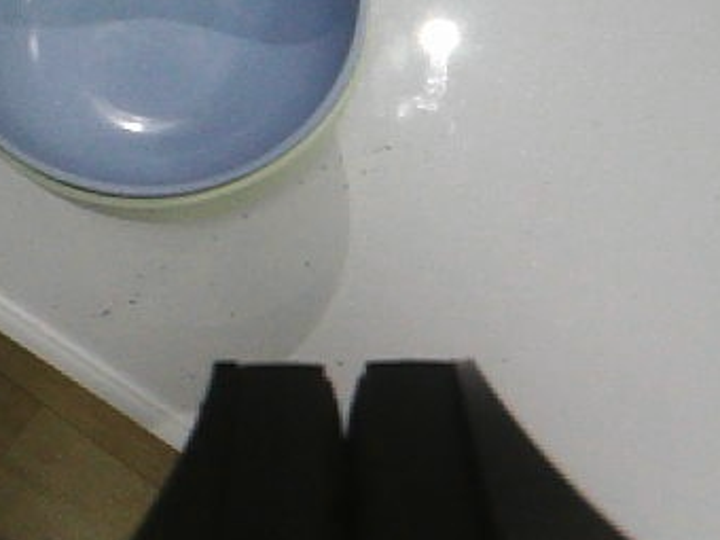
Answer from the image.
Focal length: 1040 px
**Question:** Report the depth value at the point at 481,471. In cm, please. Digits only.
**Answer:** 9.5

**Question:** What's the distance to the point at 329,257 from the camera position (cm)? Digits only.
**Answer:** 36.1

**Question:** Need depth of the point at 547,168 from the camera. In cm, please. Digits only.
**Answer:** 37.4

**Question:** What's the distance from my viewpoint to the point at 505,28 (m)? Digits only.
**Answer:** 0.394

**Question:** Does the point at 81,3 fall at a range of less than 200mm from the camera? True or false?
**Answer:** false

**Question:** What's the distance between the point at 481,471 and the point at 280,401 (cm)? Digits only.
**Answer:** 2.3

